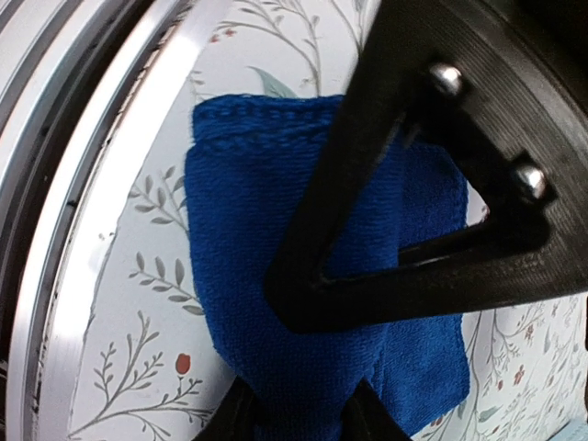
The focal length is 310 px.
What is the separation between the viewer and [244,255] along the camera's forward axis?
0.262 ft

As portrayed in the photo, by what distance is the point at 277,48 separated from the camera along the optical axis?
0.113 m

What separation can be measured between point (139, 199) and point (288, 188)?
53mm

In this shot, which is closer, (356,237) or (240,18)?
(356,237)

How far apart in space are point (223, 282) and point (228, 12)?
0.104m

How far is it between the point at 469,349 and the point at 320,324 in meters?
0.137

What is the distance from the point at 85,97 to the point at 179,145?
5.1 cm

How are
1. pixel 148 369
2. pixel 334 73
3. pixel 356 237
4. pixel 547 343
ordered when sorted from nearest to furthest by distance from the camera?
pixel 356 237 → pixel 148 369 → pixel 334 73 → pixel 547 343

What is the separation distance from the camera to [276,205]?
0.079 meters

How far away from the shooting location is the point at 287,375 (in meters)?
0.075

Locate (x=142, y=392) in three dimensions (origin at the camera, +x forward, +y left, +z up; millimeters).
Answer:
(93, 56, -64)

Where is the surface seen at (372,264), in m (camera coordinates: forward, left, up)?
(0.074, -0.019, -0.011)

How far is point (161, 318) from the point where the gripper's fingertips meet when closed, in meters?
0.051

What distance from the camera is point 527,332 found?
0.180 meters

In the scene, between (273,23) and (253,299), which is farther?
(273,23)

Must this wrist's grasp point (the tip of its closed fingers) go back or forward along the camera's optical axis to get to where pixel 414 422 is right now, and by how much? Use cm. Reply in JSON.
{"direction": "forward", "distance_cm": 2.4}

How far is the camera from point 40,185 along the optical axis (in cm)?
9.5

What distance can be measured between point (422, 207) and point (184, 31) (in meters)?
0.119

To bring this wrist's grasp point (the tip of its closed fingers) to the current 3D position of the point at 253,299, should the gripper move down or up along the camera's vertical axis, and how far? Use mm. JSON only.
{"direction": "up", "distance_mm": 32}

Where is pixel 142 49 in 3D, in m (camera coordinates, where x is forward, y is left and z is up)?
(0.106, 0.063, 0.070)

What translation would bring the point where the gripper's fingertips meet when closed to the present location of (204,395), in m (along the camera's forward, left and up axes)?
(0.008, 0.036, -0.014)

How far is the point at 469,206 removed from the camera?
5.91 inches

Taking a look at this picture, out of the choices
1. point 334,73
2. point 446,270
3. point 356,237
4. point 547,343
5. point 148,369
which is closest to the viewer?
point 446,270

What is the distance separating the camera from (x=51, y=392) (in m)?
0.080

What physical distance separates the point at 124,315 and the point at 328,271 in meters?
0.072

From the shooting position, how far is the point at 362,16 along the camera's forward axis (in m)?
0.129

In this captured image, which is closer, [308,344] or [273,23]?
[308,344]
